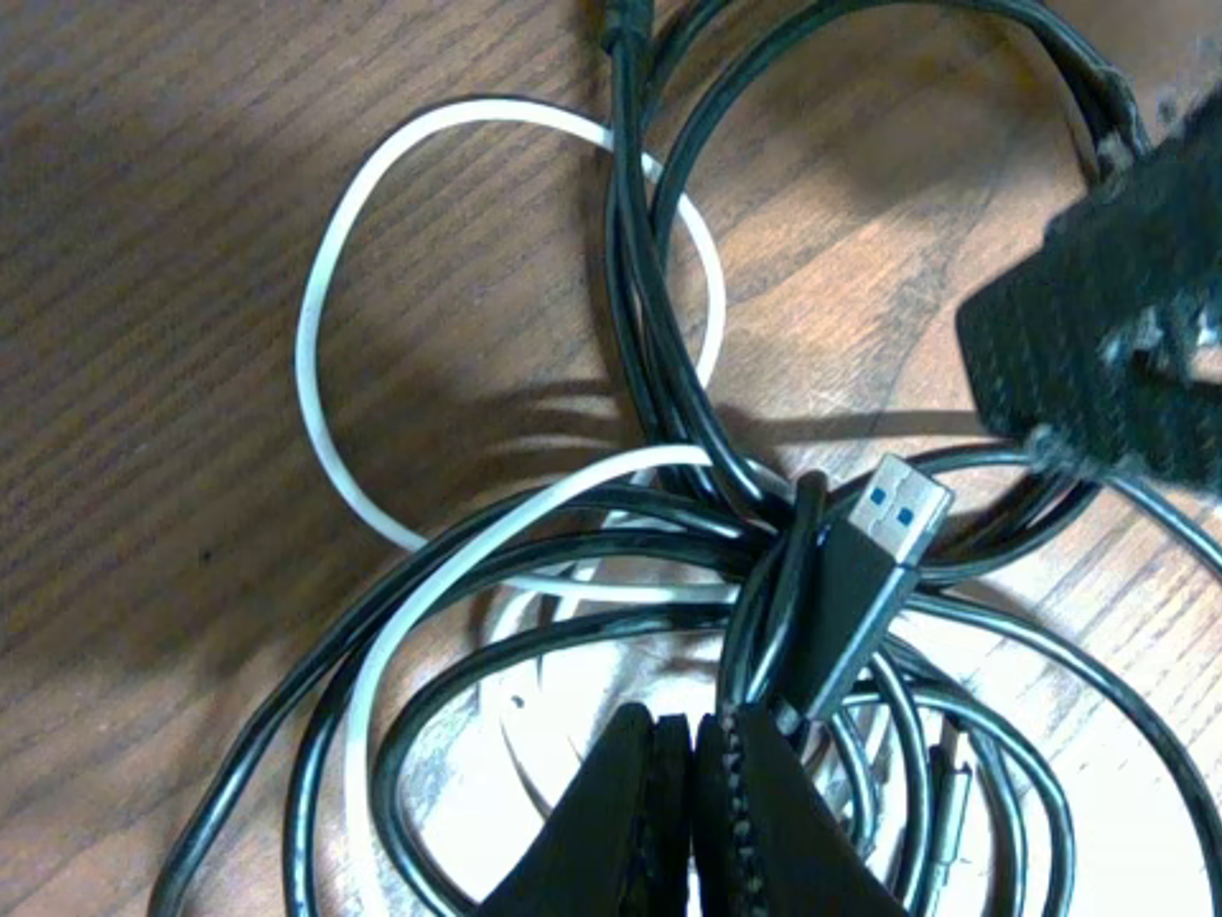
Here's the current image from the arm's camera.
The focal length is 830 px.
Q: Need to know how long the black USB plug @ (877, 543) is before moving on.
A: 0.043 meters
